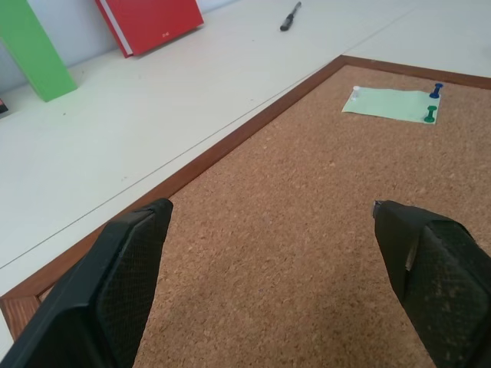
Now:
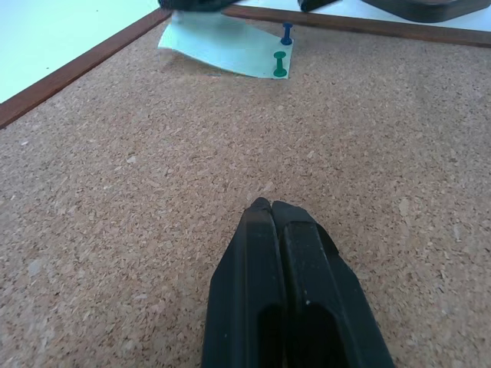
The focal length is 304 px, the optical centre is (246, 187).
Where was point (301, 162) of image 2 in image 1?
[444, 179]
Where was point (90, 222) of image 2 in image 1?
[315, 194]
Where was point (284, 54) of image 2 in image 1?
[435, 107]
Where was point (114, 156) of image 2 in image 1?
[321, 161]
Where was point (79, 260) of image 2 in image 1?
[314, 211]
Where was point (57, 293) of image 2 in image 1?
[306, 223]
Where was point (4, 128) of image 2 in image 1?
[250, 137]
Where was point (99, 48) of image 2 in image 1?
[295, 91]
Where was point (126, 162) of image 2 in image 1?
[329, 165]
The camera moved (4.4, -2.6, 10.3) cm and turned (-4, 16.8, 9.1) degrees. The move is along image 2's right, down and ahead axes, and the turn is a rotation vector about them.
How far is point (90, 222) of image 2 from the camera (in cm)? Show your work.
Same point in image 1: (315, 194)
Lens distortion: small
Corrected for the turn = (315, 194) rotated by (4, -16.8, -9.1) degrees = (224, 169)
Disparity in x = 224 - 90 = 134 px
Pixels from centre = 224 - 246 = -22 px
Depth = (focal length * move right - pixels from centre * move ahead) / disparity = (304 * 4.4 - (-22) * 10.3) / 134 = (1337.6 - (-226.6)) / 134 = 1564.2 / 134 = 11.7 cm
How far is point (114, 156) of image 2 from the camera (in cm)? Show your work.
Same point in image 1: (321, 161)
Lens distortion: small
Corrected for the turn = (321, 161) rotated by (4, -16.8, -9.1) degrees = (224, 136)
Disparity in x = 224 - 114 = 110 px
Pixels from centre = 224 - 246 = -22 px
Depth = (focal length * move right - pixels from centre * move ahead) / disparity = (304 * 4.4 - (-22) * 10.3) / 110 = (1337.6 - (-226.6)) / 110 = 1564.2 / 110 = 14.2 cm
